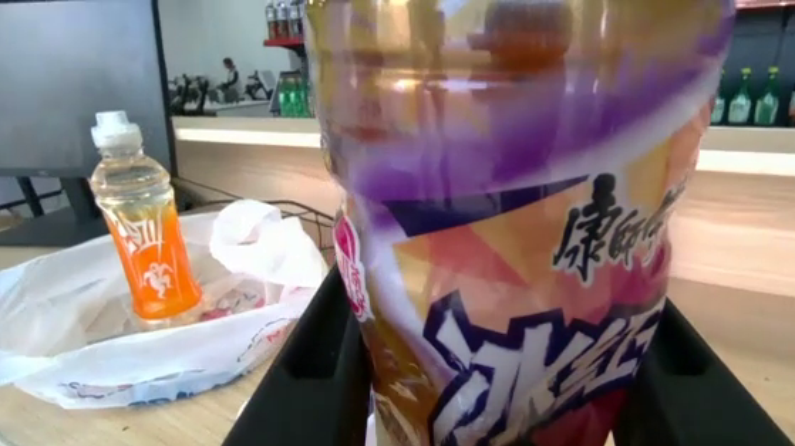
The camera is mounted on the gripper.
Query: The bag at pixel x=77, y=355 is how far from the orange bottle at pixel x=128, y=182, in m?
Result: 0.169
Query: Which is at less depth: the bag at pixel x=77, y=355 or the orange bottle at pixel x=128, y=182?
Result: bag
